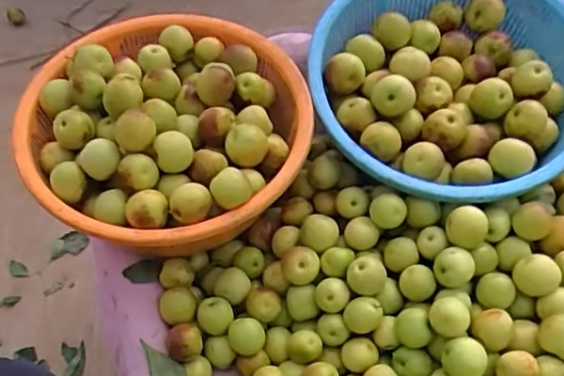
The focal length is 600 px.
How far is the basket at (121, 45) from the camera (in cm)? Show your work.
Edges: (11, 135), (313, 135)
Actual span ≈ 28.1 cm
Span in pixels = 313 - 11 = 302 px
Distance from the camera = focal length · actual span / span in pixels = 600 · 28.1 / 302 = 55.8 cm
